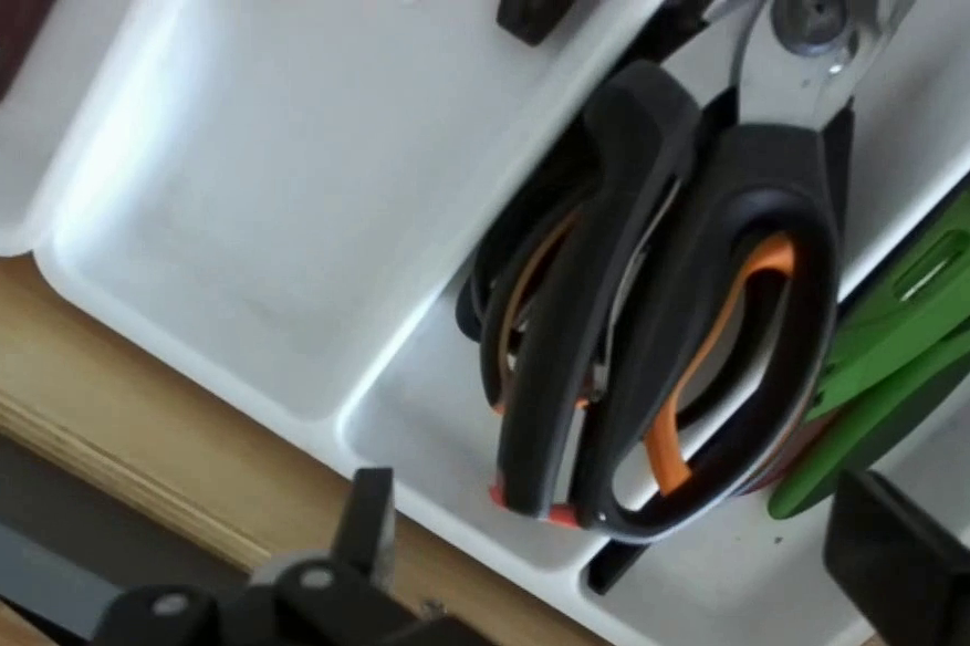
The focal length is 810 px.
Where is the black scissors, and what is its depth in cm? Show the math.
Pixel: (666, 250)
Opposite edges: (542, 217), (836, 287)
Span in pixels = sqrt((836 - 542)**2 + (287 - 217)**2) = 302 px
Real span ~ 7.5 cm
Distance from the camera = focal length * real span / span in pixels = 810 * 7.5 / 302 = 20.1 cm
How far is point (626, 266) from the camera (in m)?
0.190
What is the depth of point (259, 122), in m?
0.244
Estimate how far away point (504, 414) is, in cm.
19.8
